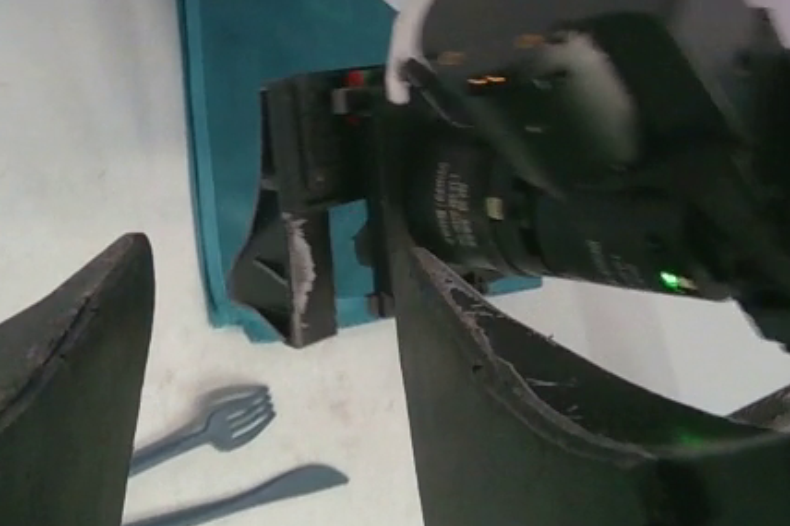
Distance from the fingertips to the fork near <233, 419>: 0.307 meters.
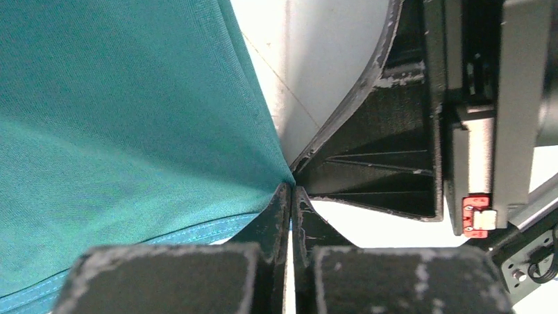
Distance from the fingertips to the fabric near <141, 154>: 0.073 meters.
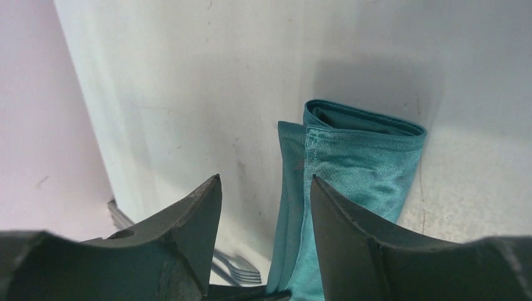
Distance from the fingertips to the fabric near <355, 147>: 0.053 meters.
